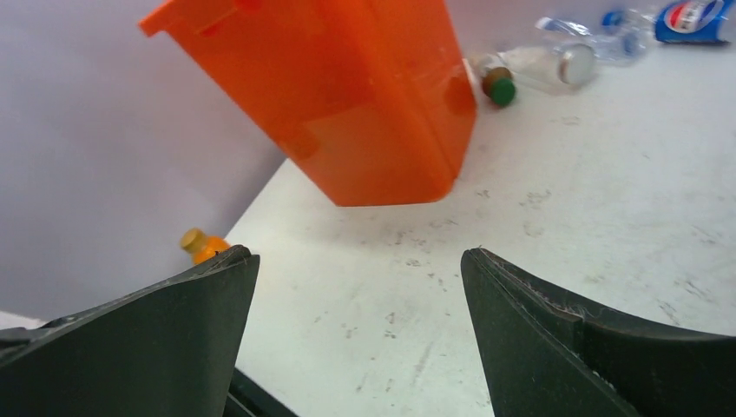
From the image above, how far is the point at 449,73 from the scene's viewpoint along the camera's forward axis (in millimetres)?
533

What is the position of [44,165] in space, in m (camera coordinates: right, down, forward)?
(-0.511, -0.068, 0.592)

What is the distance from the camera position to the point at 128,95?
2.193ft

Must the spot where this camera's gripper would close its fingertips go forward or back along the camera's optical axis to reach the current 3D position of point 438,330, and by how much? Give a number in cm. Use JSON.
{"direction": "forward", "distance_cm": 26.7}

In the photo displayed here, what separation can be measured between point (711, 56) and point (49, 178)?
0.96 m

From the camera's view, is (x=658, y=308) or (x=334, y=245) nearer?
(x=658, y=308)

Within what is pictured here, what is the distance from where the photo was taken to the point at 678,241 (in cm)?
35.2

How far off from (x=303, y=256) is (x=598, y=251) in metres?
0.42

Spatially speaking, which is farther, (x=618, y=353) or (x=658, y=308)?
(x=658, y=308)

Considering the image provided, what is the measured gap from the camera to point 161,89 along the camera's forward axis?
70.7 centimetres

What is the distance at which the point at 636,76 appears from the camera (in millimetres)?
507

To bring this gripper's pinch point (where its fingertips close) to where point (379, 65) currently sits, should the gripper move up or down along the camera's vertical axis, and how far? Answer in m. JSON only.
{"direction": "up", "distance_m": 0.169}

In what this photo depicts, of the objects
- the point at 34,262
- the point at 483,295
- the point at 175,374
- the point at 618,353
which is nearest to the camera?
the point at 618,353

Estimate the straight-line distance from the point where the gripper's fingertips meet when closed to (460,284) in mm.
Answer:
319

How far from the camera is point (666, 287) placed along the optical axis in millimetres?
332

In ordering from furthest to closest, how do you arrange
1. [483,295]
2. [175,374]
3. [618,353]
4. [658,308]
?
[658,308] → [483,295] → [175,374] → [618,353]

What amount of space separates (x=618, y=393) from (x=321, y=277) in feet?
1.71

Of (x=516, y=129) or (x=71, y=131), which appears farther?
(x=71, y=131)

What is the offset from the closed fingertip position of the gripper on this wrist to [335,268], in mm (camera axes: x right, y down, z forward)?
(-42, 71, 415)

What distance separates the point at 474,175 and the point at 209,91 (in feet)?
1.86

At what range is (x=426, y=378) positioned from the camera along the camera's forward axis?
389mm

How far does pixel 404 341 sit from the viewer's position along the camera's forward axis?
43.0 cm

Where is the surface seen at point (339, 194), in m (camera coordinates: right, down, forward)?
(-0.042, -0.023, 0.621)

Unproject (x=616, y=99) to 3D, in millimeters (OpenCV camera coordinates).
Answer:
(337, -145, 499)

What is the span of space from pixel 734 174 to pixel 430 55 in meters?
0.34

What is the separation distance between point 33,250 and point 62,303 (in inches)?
4.01

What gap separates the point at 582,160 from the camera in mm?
465
